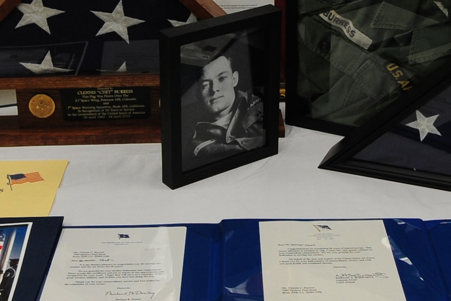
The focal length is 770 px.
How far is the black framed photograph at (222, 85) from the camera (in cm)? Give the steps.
Opposite edges: (221, 16), (221, 172)
Actual size: about 23.2 cm
Apparent size = 172 - 16 = 156 px
Depth = focal length * actual size / apparent size = 770 * 23.2 / 156 = 114.5 cm
